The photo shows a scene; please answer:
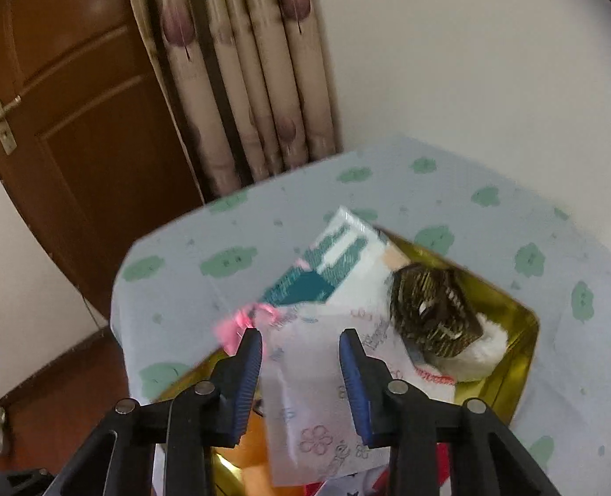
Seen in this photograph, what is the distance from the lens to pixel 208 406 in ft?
0.220

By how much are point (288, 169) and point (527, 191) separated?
0.603 m

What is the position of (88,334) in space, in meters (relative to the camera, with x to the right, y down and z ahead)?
(-0.900, 0.340, 0.816)

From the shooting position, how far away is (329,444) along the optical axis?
106mm

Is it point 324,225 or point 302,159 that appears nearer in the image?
point 324,225

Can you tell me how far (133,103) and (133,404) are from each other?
2.437ft

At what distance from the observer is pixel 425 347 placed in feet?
0.460

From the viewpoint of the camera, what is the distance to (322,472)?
0.311 ft

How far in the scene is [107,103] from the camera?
485mm

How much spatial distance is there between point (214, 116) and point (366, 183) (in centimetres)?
40.6

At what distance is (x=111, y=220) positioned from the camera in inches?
25.29

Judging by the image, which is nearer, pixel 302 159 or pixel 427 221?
pixel 427 221

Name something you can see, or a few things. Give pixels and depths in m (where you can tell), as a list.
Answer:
- pink ribbon (249, 315)
- patterned curtain (236, 78): 0.533 m
- white flower-print packet (315, 390): 0.128 m
- brown wooden door (82, 100)

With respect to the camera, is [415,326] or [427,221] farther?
[427,221]

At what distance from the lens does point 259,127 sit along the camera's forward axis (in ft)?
2.111

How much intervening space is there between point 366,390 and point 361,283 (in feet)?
0.327

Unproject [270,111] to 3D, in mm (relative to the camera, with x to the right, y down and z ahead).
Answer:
(-87, -357, 639)

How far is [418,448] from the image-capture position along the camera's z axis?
0.049m
